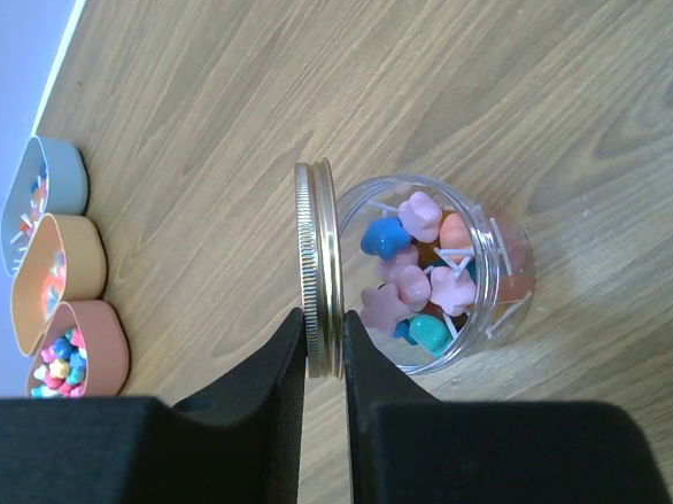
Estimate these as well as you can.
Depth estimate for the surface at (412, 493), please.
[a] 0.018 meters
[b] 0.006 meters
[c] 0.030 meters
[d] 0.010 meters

[c] 0.030 meters

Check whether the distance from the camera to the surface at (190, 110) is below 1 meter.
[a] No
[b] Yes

[b] Yes

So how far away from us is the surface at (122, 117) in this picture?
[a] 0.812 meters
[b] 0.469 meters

[b] 0.469 meters

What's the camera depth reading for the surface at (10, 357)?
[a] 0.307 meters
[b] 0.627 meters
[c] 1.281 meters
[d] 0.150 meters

[b] 0.627 meters

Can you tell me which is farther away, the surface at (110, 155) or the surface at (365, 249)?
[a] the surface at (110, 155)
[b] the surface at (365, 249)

[a] the surface at (110, 155)

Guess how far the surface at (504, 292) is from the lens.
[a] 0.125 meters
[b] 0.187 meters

[b] 0.187 meters

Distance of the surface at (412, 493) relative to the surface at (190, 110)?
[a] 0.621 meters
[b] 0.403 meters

[b] 0.403 meters

